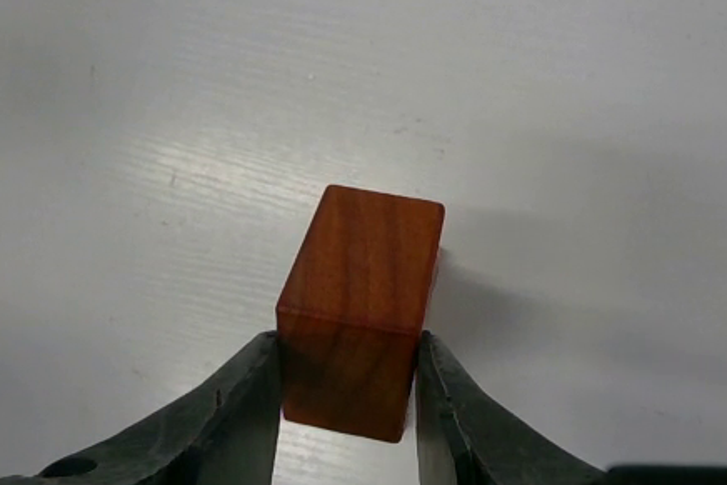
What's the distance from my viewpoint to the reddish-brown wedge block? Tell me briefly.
132 mm, roughly.
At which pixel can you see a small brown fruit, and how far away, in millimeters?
I don't see a small brown fruit.
